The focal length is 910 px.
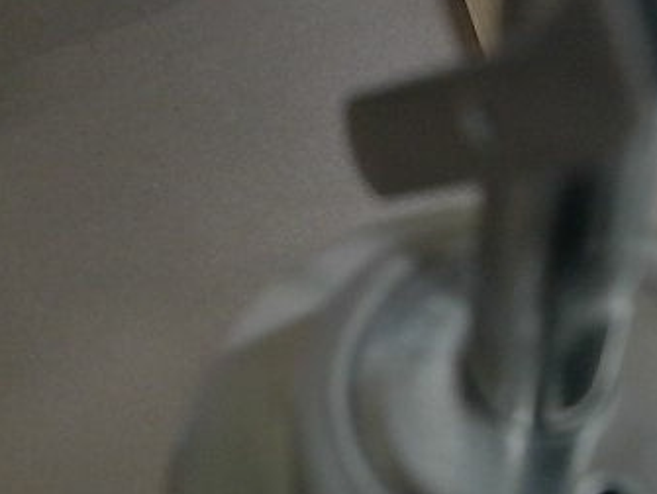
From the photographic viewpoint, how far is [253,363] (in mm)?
147

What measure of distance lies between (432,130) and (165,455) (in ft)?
0.608

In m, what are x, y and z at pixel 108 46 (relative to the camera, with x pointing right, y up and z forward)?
(-0.060, 0.055, 0.255)

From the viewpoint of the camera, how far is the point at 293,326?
14.7 cm

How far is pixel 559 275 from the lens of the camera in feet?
0.342

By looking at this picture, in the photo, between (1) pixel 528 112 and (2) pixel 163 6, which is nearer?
(1) pixel 528 112

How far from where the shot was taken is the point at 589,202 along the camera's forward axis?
96 mm

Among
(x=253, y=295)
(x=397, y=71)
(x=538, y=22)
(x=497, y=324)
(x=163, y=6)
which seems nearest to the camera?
(x=538, y=22)

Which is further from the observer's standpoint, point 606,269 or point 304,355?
point 304,355

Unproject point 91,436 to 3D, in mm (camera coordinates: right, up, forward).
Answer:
(-67, -53, 260)

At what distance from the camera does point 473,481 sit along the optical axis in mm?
118

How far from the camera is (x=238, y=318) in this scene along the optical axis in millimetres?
274

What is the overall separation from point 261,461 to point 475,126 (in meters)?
0.060

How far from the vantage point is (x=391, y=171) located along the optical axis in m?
0.141

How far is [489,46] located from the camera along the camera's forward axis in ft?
0.992

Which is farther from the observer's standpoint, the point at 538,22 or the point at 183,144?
the point at 183,144

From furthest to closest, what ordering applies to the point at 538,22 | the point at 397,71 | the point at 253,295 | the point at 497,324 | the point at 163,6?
1. the point at 397,71
2. the point at 253,295
3. the point at 163,6
4. the point at 497,324
5. the point at 538,22

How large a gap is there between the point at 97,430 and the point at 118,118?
0.289ft

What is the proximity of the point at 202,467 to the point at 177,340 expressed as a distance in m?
0.138

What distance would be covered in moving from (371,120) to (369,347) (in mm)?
37

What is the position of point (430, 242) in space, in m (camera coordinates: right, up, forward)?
(0.017, 0.001, 0.152)

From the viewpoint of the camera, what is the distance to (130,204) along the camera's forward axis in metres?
0.261

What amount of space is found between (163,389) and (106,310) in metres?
0.029
